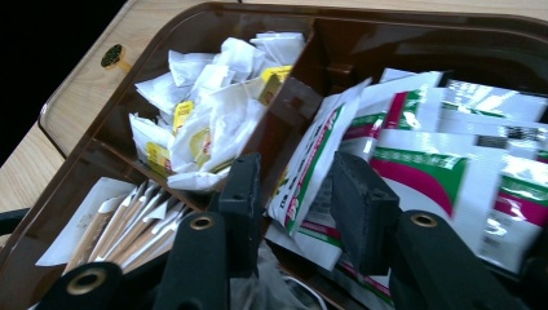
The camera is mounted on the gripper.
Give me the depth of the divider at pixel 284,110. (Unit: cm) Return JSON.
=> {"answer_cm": 16.2}
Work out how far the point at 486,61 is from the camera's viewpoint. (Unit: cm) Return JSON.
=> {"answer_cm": 12.3}
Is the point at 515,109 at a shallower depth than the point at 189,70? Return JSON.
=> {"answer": true}
